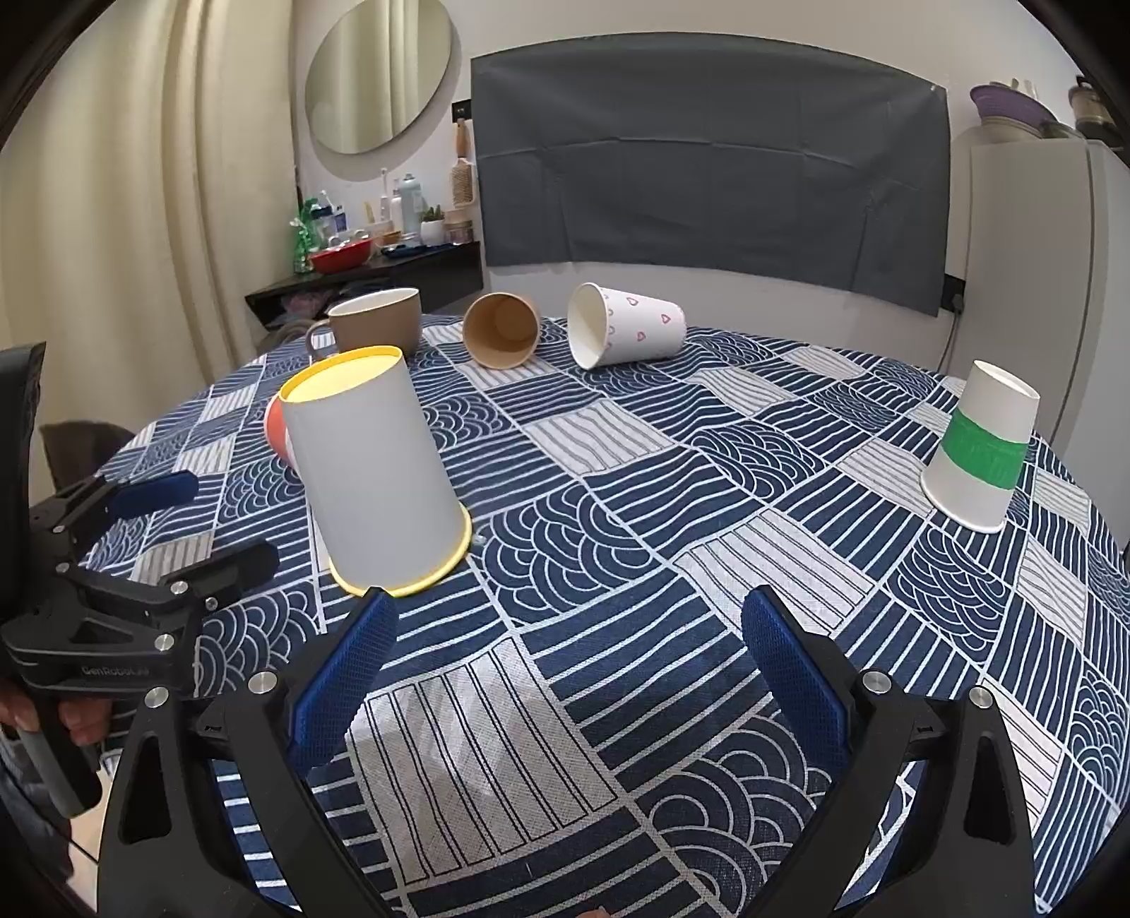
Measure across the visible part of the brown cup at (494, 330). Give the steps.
Physical size ≈ 7.1 cm
Endpoints: (462, 330), (539, 330)
Size in pixels = 539 - 462 = 77 px
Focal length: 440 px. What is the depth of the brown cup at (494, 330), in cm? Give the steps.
Depth = focal length * physical size / size in pixels = 440 * 7.1 / 77 = 40.6 cm
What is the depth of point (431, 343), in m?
0.466
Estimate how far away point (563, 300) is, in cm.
102.9
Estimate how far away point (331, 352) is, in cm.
48.5
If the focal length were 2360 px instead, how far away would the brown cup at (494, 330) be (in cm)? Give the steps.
Depth = focal length * physical size / size in pixels = 2360 * 7.1 / 77 = 217.6 cm
